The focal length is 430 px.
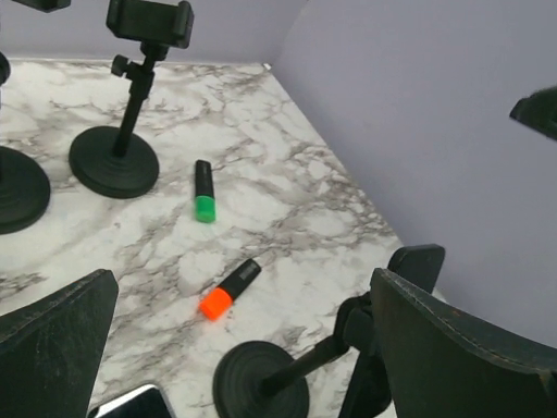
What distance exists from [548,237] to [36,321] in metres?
0.697

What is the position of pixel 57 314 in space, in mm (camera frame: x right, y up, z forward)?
(-55, -26, 103)

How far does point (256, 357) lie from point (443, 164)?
17.96 inches

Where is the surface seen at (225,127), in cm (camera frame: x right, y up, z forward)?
(-8.8, 13.4, 71.1)

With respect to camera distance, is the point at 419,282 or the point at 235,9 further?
the point at 235,9

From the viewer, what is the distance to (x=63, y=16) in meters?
0.585

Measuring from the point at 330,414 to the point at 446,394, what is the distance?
443 mm

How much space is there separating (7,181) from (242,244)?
0.284 meters

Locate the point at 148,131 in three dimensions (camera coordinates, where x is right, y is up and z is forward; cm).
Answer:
(-18.9, 11.3, 61.7)

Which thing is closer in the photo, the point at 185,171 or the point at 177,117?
the point at 185,171

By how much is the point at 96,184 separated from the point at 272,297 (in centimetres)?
25.8

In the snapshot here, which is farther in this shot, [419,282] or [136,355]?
[136,355]

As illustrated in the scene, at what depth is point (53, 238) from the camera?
1.464 feet

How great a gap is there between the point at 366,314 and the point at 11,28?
1.910 ft

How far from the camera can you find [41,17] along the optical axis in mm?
569

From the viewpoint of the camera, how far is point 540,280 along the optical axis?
64.6 centimetres

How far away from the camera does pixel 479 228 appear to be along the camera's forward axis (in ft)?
2.280

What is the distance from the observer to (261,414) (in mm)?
429

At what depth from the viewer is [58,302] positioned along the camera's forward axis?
0.107 metres

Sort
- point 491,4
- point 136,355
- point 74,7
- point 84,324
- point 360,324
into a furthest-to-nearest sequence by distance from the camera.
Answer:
1. point 491,4
2. point 74,7
3. point 136,355
4. point 360,324
5. point 84,324

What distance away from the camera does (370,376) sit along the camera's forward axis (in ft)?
0.978

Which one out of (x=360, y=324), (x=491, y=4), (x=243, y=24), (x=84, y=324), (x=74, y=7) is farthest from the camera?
(x=243, y=24)

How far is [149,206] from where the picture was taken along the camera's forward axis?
0.536m
